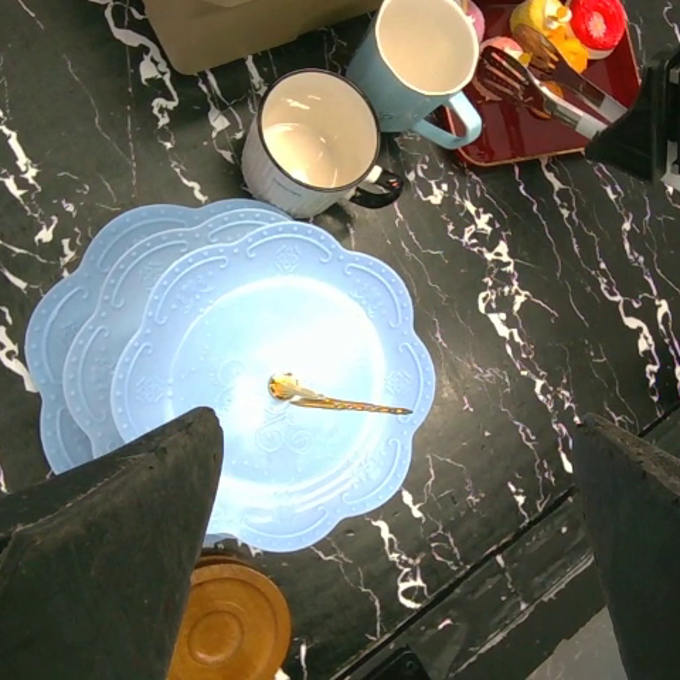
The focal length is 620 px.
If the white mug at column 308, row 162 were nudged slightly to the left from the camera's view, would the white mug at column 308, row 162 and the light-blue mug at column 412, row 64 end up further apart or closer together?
further apart
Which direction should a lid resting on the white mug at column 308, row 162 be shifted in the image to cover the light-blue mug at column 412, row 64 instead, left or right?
right
